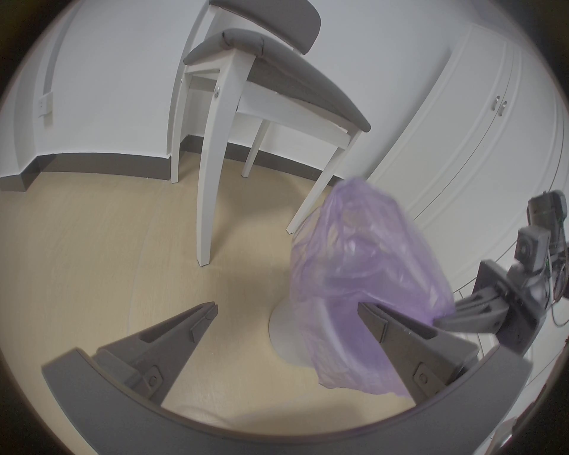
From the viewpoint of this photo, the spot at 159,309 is 0.25 m away.
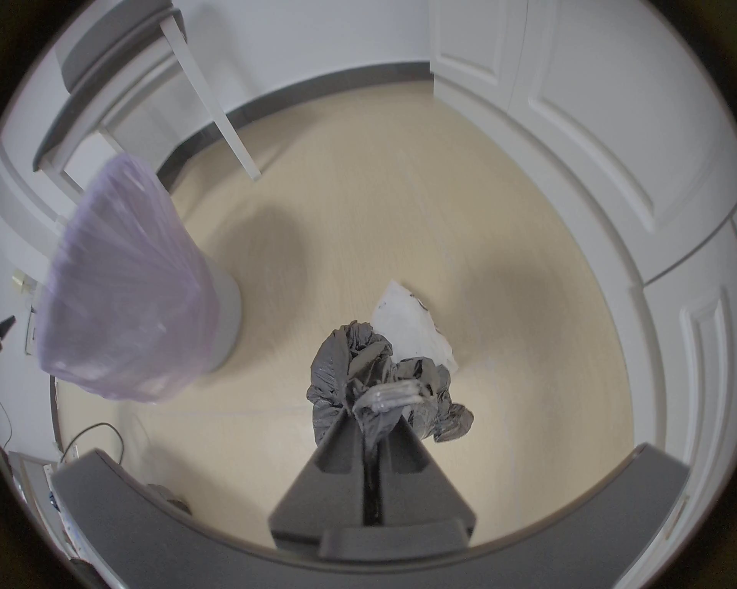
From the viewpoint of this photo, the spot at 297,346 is 0.25 m away.
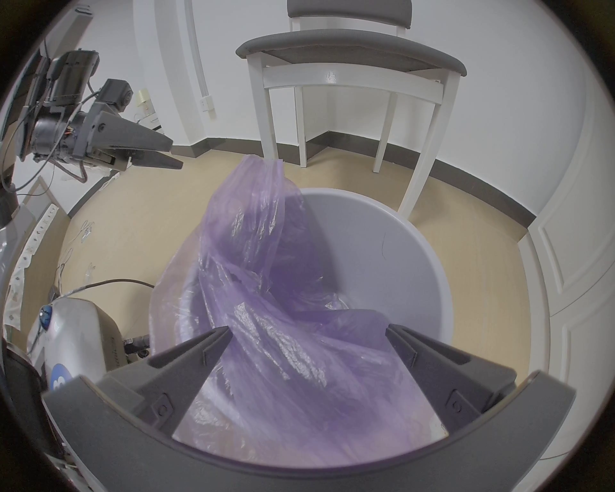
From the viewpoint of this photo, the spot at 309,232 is 0.22 m away.
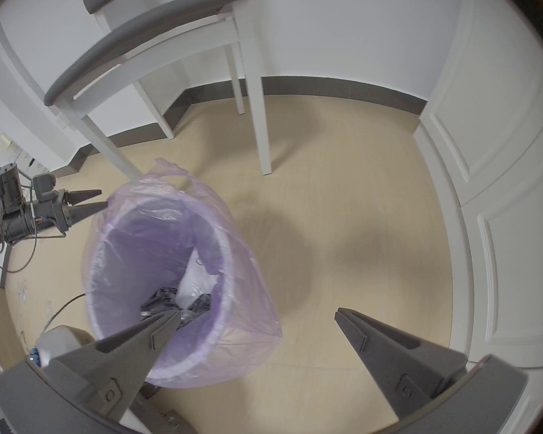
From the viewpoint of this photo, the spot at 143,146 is 0.64 m away.
